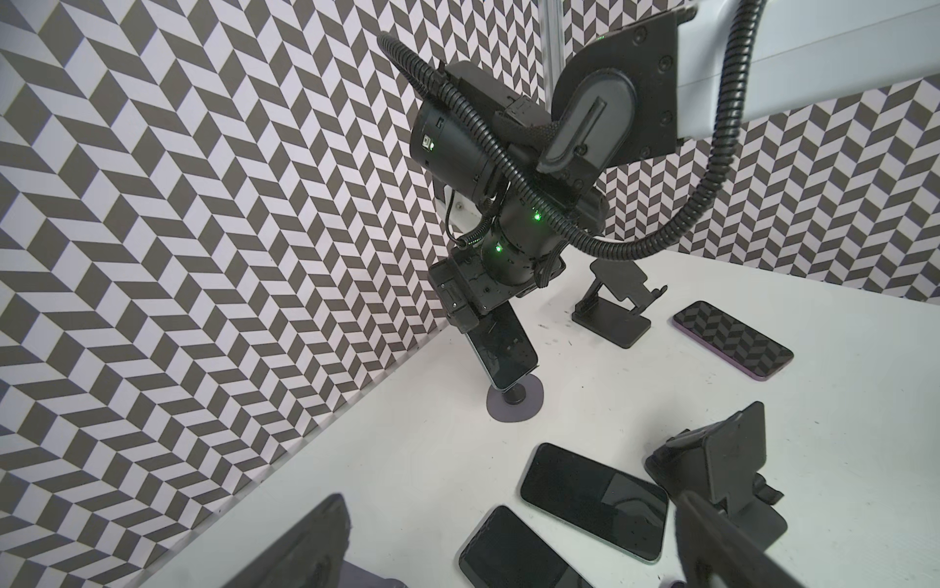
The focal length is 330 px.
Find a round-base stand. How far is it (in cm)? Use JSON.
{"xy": [514, 405], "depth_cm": 46.4}
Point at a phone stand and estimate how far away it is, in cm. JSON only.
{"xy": [710, 460], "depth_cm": 26.9}
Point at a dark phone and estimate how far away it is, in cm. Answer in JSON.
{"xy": [507, 558], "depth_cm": 32.8}
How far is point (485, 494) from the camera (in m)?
0.383
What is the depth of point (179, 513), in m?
0.414
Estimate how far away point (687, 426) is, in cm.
40.1
